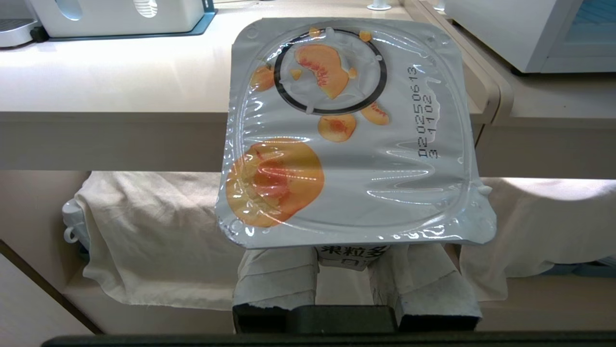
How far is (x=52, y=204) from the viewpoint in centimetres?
70.3

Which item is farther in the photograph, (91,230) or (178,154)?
(91,230)

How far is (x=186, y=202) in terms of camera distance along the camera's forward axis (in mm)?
713

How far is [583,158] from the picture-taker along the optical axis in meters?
0.409

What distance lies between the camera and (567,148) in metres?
0.399

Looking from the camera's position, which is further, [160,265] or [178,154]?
[160,265]

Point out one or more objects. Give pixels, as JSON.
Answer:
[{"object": "cup", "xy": [351, 140]}]

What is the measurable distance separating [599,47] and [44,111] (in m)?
0.715

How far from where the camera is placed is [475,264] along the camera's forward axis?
28.78 inches

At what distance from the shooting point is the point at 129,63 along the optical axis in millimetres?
510

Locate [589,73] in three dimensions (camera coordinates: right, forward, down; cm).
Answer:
(39.6, 44.1, -14.2)

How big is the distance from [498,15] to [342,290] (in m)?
0.593

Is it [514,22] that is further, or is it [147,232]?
[147,232]

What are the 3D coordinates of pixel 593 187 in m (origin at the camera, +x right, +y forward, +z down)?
(0.570, 0.624, 0.028)

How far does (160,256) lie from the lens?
74.6 cm

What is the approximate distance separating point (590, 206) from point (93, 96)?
0.894m

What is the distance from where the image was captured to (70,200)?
0.715 m

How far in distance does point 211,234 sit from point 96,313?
0.415 m
